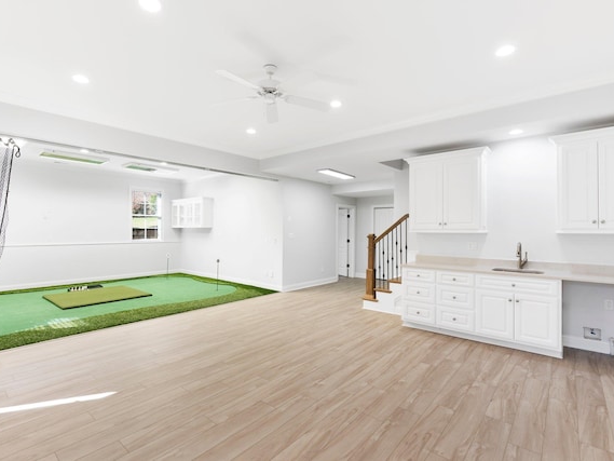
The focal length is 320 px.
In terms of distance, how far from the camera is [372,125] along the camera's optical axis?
4529mm

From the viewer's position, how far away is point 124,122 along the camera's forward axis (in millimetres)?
4247

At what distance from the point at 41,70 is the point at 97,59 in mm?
683

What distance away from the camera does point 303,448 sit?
2.08 metres

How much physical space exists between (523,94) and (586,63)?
0.60 m

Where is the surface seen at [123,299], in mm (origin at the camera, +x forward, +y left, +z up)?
(5992, 3530, -1327)

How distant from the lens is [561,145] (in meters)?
3.71

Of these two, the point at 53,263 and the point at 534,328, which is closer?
the point at 534,328

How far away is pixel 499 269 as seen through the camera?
427cm

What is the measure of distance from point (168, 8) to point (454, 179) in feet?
12.5

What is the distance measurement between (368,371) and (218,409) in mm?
1498

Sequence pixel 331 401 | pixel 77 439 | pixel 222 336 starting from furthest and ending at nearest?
pixel 222 336 > pixel 331 401 > pixel 77 439

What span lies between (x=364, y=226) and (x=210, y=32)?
731 cm

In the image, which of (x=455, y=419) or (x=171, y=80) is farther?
(x=171, y=80)

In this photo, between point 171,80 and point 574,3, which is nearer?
point 574,3

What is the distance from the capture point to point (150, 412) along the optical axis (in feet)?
8.00

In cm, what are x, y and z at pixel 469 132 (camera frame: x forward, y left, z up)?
(393, -197, 119)

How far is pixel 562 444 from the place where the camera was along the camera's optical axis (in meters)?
2.19

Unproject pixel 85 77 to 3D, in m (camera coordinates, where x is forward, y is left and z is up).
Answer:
(3.05, 2.18, 1.51)

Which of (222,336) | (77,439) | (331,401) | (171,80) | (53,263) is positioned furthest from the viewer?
(53,263)

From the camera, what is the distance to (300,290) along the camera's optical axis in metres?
7.19

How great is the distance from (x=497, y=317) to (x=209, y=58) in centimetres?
423

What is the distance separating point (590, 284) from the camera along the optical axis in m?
3.87
